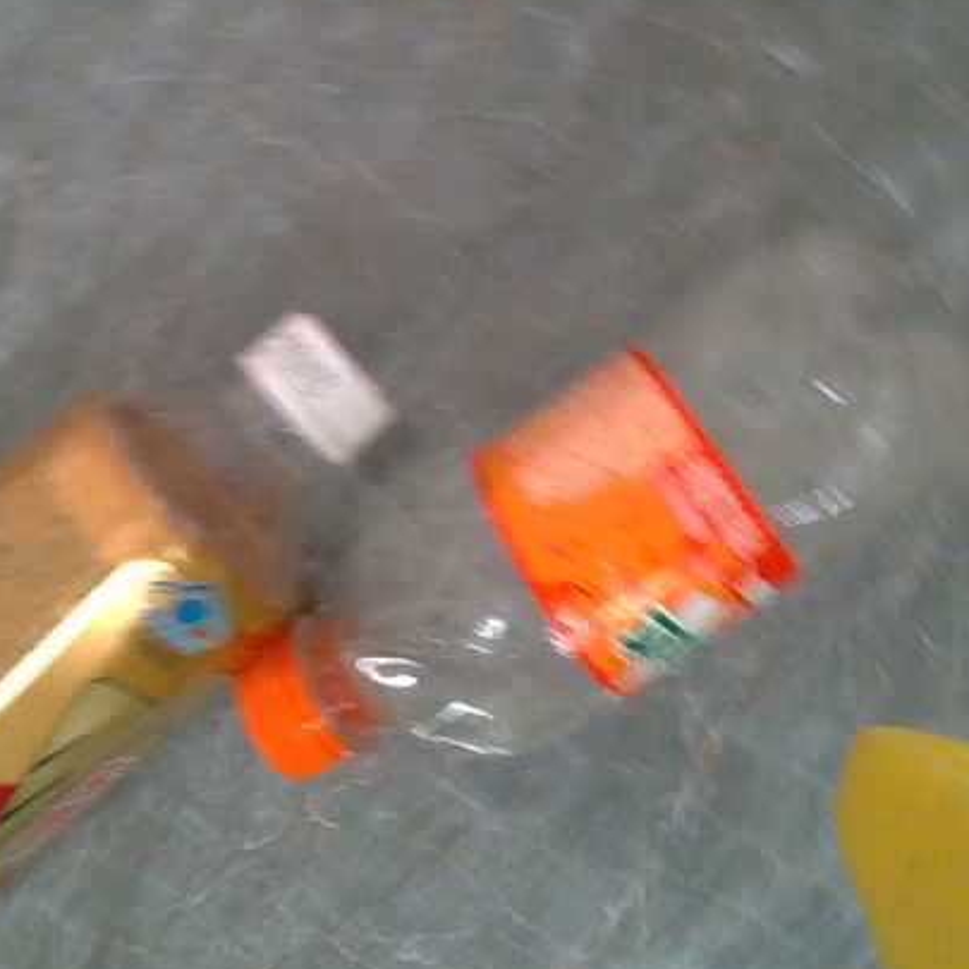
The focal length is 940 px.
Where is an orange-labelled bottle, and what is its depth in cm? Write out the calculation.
Pixel: (623, 513)
Edge pixels: (533, 415), (683, 659)
Size in pixels = √((683 - 533)² + (659 - 415)²) = 286 px
Physical size ≈ 5.4 cm
Depth = focal length · physical size / size in pixels = 940 · 5.4 / 286 = 17.7 cm
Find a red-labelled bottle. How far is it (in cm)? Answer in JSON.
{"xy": [27, 630], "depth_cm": 17.0}
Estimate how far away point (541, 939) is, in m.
0.210
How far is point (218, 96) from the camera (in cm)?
24.9
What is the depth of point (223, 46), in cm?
25.1
